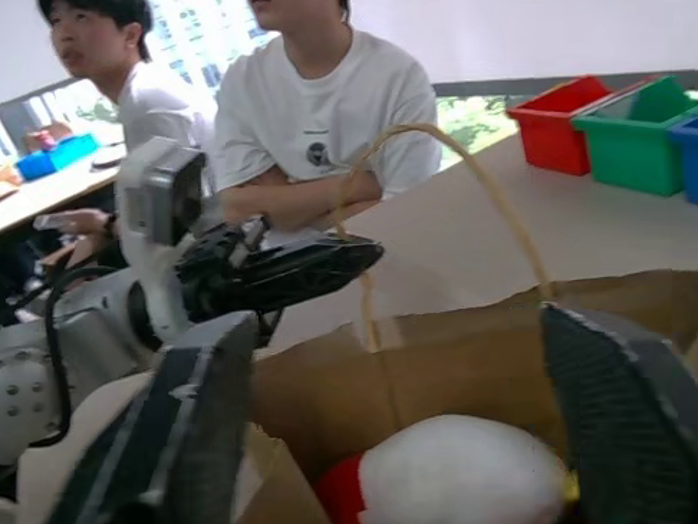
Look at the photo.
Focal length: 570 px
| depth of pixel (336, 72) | 94cm |
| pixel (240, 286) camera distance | 30cm |
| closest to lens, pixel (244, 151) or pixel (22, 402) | pixel (22, 402) |
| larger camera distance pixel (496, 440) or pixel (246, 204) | pixel (246, 204) |
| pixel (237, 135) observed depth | 101cm |
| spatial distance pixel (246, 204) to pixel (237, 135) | 13cm |
